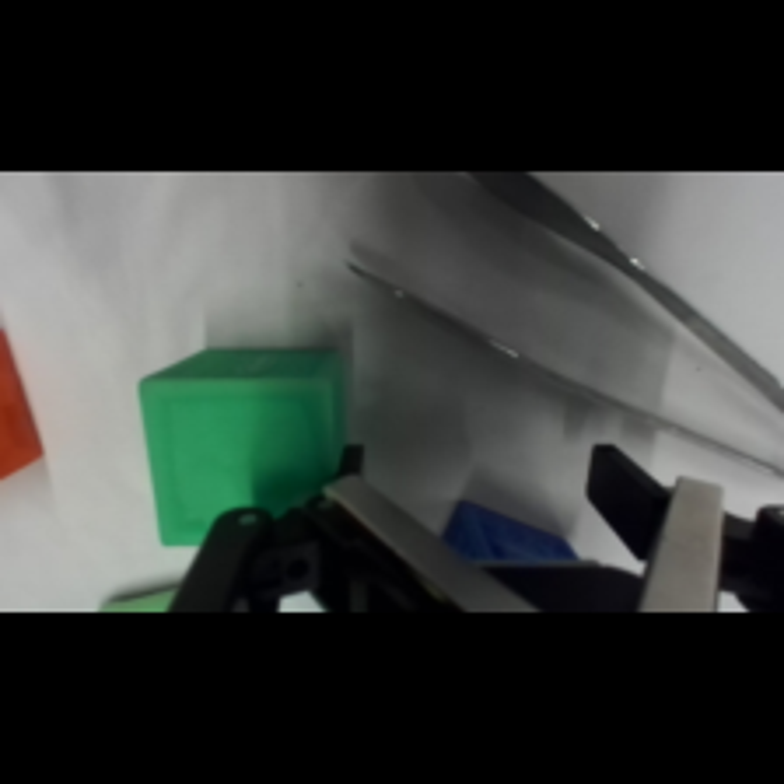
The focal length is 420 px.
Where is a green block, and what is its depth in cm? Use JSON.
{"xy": [225, 432], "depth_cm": 12.3}
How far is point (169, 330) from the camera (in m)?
0.168
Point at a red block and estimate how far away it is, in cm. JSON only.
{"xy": [19, 446], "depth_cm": 16.8}
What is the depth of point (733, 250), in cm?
16.9
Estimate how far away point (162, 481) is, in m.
0.125
